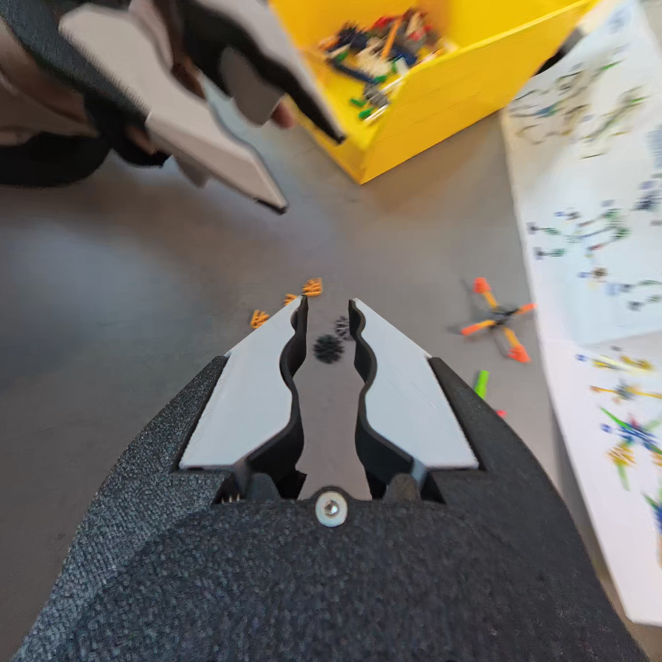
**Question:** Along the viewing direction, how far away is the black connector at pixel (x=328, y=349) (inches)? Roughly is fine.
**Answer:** about 8 inches

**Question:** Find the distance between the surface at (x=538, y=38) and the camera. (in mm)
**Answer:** about 243 millimetres

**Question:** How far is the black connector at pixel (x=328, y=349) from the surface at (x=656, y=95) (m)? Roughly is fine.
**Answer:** about 0.37 metres

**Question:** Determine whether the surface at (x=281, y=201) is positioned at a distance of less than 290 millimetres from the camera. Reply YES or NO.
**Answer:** YES

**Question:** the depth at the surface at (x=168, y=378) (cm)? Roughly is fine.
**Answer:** about 19 centimetres

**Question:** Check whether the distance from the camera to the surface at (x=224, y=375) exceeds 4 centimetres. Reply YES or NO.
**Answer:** YES

